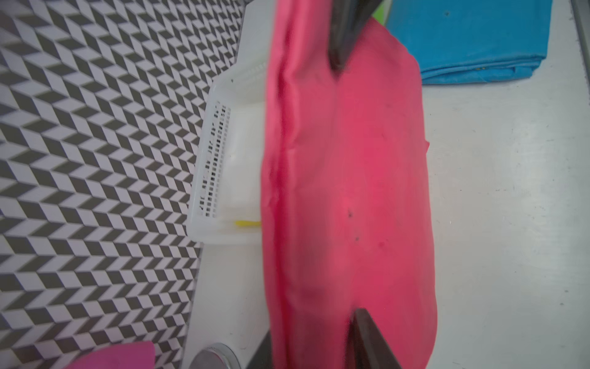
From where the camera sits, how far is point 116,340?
414 mm

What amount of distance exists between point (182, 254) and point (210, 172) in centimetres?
23.3

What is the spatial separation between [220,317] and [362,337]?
466 millimetres

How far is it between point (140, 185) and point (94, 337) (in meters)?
0.28

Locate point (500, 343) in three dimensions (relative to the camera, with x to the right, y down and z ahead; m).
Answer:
(0.234, 0.171, 0.241)

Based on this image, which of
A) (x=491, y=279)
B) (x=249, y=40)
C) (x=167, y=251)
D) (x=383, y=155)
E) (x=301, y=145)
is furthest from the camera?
(x=249, y=40)

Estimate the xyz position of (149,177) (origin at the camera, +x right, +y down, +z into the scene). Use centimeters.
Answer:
(-34.8, -2.4, 47.1)

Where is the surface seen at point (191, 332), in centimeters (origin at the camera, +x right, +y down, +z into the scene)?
(-25.1, 30.6, 46.8)

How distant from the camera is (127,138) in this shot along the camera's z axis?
43.8 centimetres

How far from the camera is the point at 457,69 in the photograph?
0.30 m

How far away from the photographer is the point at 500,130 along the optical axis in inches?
10.91

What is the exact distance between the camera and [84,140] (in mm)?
383

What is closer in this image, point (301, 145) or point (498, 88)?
point (301, 145)

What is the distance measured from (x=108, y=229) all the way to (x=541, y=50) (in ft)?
2.45

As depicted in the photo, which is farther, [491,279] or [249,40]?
[249,40]

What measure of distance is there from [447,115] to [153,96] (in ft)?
1.95

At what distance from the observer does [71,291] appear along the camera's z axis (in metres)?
0.37

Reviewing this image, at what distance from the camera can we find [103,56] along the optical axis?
40.5cm

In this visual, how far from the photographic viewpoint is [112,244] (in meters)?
0.42

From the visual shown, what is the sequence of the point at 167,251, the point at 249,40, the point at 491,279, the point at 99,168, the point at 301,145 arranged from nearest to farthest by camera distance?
1. the point at 301,145
2. the point at 491,279
3. the point at 99,168
4. the point at 167,251
5. the point at 249,40

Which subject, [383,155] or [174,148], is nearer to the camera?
[383,155]

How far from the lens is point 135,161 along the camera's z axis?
450 mm

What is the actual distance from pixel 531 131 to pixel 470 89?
0.298 feet
